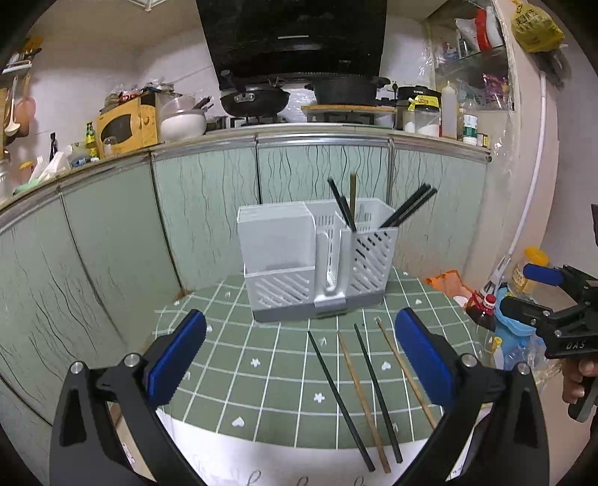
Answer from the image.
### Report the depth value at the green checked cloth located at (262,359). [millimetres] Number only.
313

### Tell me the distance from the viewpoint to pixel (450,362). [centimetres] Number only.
6.3

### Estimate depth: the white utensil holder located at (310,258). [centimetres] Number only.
33.4

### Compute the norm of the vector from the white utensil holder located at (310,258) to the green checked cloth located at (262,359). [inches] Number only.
6.7

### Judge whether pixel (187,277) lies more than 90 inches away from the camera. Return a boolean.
false

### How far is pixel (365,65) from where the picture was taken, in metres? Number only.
0.881

